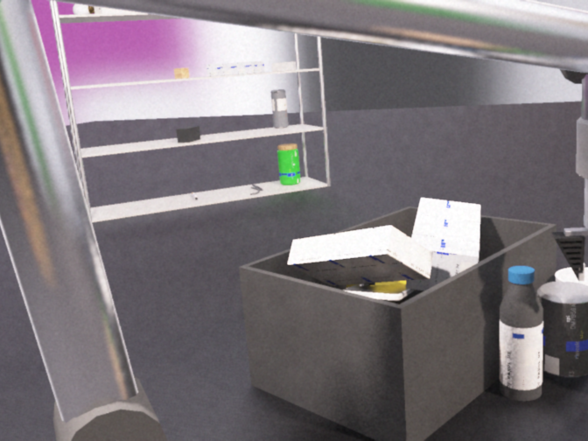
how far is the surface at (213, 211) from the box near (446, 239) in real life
Around 120.8 centimeters

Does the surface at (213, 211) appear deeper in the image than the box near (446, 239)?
Yes

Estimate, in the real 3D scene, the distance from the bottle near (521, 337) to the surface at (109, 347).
Around 50.0 centimeters

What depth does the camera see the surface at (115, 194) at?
Around 237.7 centimeters

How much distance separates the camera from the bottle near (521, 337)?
Around 75.0 centimeters

